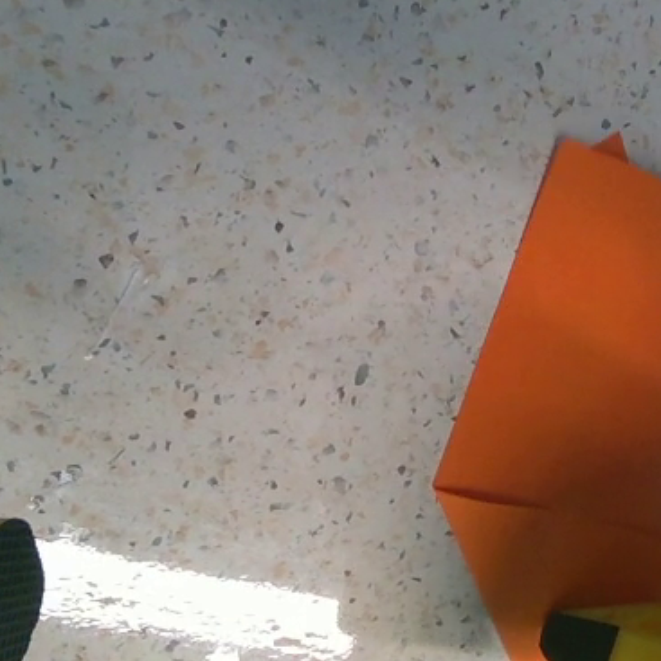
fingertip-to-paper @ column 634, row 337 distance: 13.3 centimeters.
